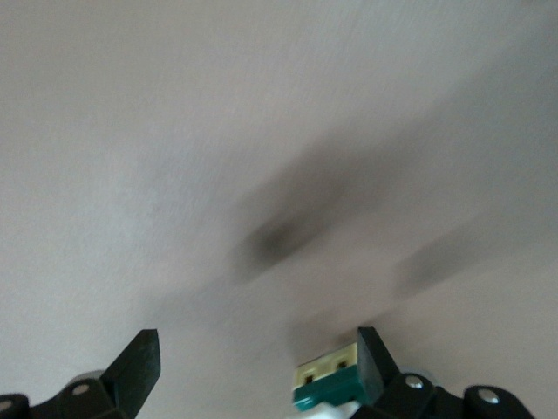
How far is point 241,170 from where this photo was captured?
0.541 feet

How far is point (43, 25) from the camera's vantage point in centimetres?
15.5

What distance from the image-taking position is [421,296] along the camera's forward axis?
0.174 metres

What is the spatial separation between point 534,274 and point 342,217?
96 mm

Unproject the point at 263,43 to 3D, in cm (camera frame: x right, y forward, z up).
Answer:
(-0.7, 14.3, 7.1)

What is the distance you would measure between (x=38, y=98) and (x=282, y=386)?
0.211 metres

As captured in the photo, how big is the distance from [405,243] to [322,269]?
1.73 inches

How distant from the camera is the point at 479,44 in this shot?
5.18 inches

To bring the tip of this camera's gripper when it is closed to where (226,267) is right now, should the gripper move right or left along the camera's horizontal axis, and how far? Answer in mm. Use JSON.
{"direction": "left", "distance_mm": 19}

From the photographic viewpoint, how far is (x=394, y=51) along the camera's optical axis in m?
0.137

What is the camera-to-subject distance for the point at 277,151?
0.521 ft

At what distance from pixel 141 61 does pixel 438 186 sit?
0.147 meters

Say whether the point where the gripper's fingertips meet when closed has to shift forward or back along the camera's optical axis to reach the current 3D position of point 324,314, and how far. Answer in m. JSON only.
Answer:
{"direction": "forward", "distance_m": 0.023}

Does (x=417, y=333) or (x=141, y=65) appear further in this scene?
(x=417, y=333)

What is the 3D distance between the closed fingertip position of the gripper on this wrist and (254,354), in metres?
0.050

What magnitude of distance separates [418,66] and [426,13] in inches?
0.76

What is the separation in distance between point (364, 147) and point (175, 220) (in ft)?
0.339

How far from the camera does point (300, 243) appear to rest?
0.570 feet

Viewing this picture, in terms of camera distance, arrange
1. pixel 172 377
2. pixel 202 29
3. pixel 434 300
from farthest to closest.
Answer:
pixel 172 377 → pixel 434 300 → pixel 202 29

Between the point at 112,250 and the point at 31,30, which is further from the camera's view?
the point at 112,250

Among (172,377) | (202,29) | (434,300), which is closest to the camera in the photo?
(202,29)

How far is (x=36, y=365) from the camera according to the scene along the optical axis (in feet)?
0.783

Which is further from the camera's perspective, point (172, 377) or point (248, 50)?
point (172, 377)

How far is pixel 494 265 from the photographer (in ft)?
0.533

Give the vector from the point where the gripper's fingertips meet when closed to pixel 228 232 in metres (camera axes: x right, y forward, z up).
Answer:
(-0.017, 0.014, 0.048)

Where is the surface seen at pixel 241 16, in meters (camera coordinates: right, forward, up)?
(-0.016, 0.141, 0.082)

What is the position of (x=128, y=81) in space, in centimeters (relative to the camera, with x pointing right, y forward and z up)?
(-7.2, 15.8, 6.1)
